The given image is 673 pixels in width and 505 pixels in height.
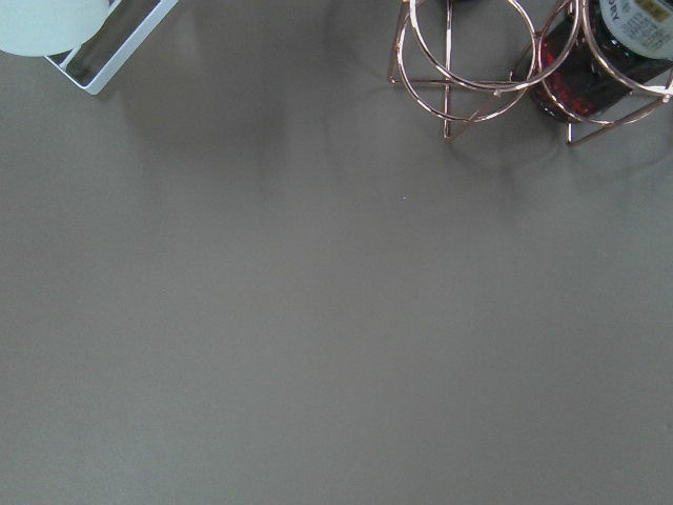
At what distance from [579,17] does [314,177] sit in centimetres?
19.2

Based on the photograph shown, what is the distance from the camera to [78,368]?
365mm

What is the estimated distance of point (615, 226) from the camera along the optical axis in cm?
36.1

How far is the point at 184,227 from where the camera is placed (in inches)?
14.29

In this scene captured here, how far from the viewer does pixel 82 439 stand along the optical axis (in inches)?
14.37

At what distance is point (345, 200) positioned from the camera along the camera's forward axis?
0.362m

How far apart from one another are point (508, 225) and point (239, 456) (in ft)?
0.863

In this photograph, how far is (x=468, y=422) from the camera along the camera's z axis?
0.362m

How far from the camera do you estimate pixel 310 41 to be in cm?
36.2

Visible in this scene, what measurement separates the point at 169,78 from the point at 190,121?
0.036 meters

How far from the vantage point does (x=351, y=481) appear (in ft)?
1.192

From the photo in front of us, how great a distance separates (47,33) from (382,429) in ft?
1.082

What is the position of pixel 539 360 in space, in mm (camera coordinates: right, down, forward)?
(150, 78, 362)

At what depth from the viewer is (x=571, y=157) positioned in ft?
1.186

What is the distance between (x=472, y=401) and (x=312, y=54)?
283 mm

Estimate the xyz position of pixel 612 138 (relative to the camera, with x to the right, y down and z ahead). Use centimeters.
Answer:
(20.4, -8.7, 36.1)

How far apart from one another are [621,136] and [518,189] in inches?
3.40

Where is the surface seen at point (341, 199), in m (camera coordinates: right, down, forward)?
(0.003, -0.042, 0.362)
